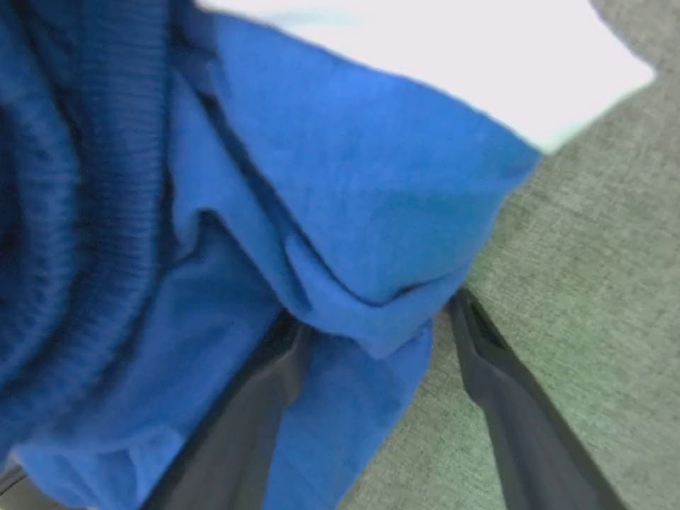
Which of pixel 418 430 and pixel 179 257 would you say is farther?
pixel 418 430

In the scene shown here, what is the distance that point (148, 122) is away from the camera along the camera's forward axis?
0.069 meters

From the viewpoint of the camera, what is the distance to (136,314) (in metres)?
0.079

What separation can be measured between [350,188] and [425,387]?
0.067 metres

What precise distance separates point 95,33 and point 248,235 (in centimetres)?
4.4

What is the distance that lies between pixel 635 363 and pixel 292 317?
0.089 m

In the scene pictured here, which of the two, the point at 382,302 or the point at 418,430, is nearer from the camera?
the point at 382,302

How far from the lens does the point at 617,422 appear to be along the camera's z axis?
86mm

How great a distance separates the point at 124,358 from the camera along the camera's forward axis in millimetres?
84

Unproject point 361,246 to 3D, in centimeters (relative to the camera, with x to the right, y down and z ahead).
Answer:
(0.4, -0.1, 6.1)

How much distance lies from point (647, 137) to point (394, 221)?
67mm

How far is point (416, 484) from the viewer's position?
10.6 cm

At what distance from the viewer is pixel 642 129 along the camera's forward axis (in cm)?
7.2

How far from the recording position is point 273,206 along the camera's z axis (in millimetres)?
73

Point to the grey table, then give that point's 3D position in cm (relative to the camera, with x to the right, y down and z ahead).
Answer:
[675, 297], at (8.3, 1.1, 7.6)

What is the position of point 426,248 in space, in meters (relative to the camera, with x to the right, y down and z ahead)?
(0.015, -0.001, 0.060)

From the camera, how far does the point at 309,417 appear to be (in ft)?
0.319
